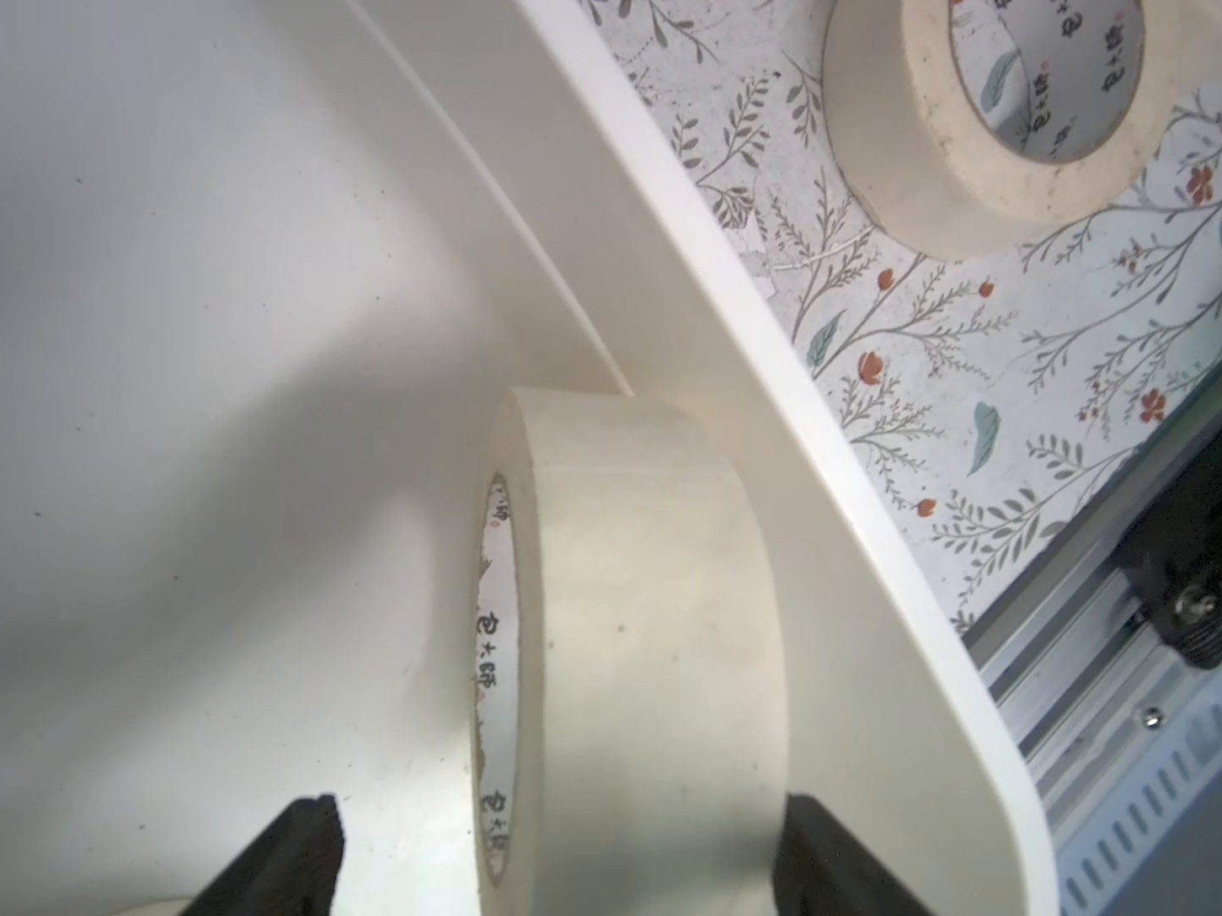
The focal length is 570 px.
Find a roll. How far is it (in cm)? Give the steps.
Pixel: (965, 183)
Edge pixels: (829, 129), (1163, 129)
Apparent size = 1163 - 829 = 334 px
Actual size: about 11.3 cm
Distance = focal length * actual size / apparent size = 570 * 11.3 / 334 = 19.3 cm
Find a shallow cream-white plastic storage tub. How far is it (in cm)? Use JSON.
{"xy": [162, 268], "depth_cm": 15.9}
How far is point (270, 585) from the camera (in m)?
0.17
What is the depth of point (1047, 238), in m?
0.23
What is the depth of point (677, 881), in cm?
7.8
